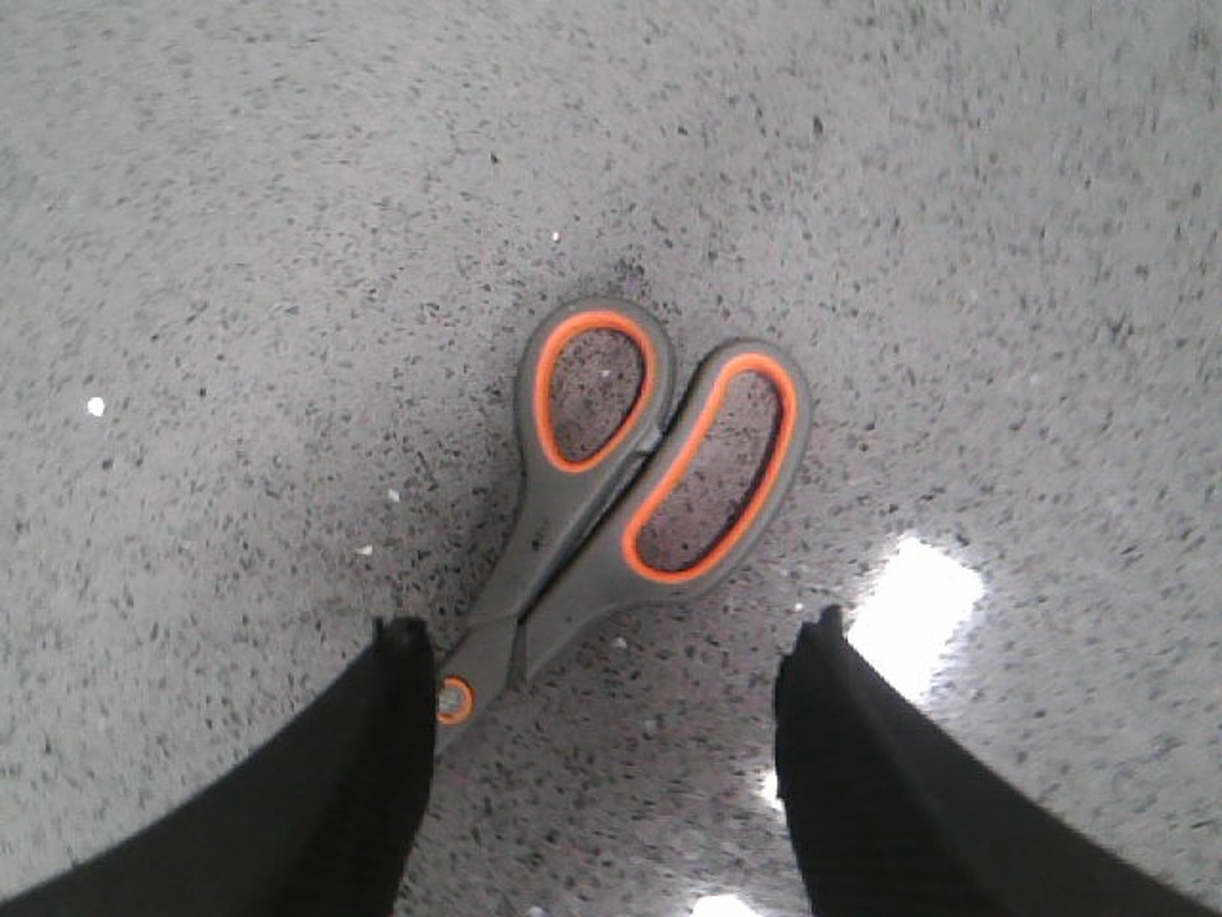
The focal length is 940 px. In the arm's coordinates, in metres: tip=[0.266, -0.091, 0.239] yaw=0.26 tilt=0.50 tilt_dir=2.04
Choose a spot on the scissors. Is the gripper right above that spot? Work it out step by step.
Scissors: at (569, 568)
Going straight down, the gripper lands at: (651, 617)
Offset right in the image ≈ -0.021 m
Offset up in the image ≈ 0.012 m
Image right, in the arm's axes = (cos(yaw), sin(yaw)) = (cos(0.26), sin(0.26)) = (0.966, 0.257)
Image up, in the arm's axes = (-sin(yaw), cos(yaw)) = (-0.257, 0.966)
Move = offset right * image right + offset up * image up = -0.021 * (0.966, 0.257) + 0.012 * (-0.257, 0.966) = (-0.023, 0.006) m
New position = tip + move = (0.266, -0.091) + (-0.023, 0.006) = (0.243, -0.085) m
Length of the move = sqrt((-0.023)^2 + 0.006^2) = 0.024 m
Lined up (within 0.02 m)? 0.024 >= 0.02, so no
